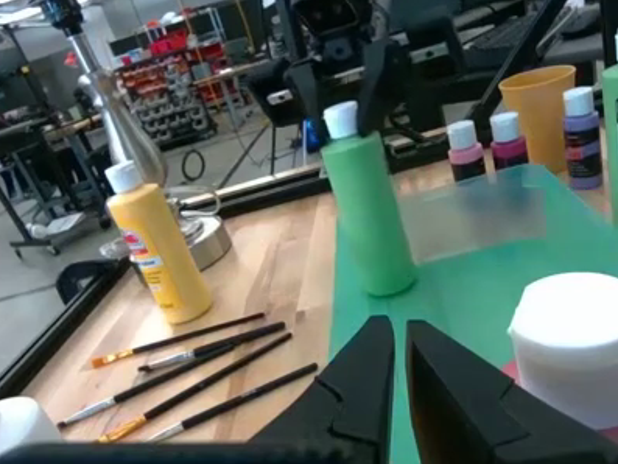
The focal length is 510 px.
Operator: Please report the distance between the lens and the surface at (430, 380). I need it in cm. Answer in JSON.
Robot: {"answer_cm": 7.9}
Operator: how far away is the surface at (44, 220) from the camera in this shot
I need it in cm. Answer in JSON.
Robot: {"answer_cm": 380.2}
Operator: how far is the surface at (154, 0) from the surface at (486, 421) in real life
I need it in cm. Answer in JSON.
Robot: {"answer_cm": 476.9}
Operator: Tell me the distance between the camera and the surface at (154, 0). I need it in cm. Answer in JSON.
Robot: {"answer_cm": 425.3}
